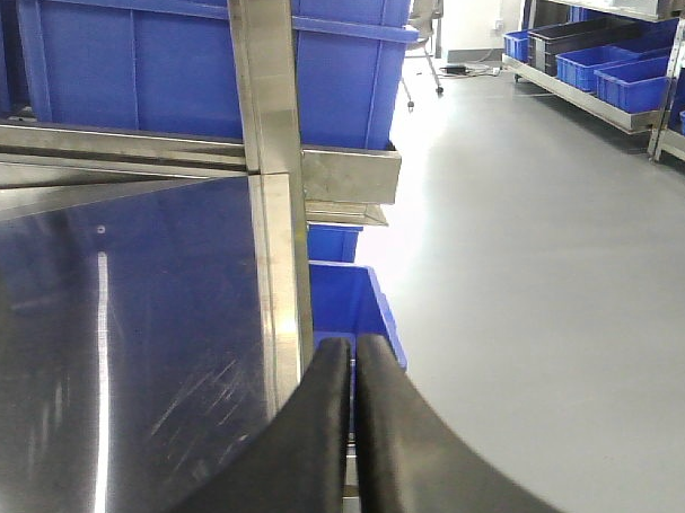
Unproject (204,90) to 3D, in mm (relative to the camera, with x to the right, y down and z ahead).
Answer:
(-169, -204, 688)

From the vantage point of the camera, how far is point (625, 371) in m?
1.456

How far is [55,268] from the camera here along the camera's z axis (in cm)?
46.0

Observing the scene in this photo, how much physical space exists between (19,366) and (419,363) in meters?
1.242

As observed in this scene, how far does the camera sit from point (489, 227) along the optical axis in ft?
7.222

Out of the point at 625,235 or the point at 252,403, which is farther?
the point at 625,235

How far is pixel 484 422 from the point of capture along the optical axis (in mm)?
1316

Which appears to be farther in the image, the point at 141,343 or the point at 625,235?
the point at 625,235

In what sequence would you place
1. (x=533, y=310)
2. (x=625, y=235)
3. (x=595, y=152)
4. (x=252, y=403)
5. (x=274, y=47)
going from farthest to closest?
1. (x=595, y=152)
2. (x=625, y=235)
3. (x=533, y=310)
4. (x=274, y=47)
5. (x=252, y=403)

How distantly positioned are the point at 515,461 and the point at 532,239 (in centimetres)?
108.1

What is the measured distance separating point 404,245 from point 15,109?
5.003ft

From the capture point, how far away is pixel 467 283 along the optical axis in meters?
1.852

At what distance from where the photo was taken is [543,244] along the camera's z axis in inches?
81.43

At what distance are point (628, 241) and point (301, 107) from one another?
175.7 cm

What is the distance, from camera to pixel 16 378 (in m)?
0.345

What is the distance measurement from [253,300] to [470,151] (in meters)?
2.750

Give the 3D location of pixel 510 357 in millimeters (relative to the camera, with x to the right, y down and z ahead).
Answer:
(452, 273, 1513)

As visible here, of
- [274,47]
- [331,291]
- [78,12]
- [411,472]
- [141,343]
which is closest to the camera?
[411,472]

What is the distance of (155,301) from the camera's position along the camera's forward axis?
41.7cm

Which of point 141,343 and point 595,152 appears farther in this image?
point 595,152

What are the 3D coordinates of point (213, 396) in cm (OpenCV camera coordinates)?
(-7.4, 8.1, 33.0)

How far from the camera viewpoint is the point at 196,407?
0.322 meters

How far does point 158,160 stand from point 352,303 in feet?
2.240
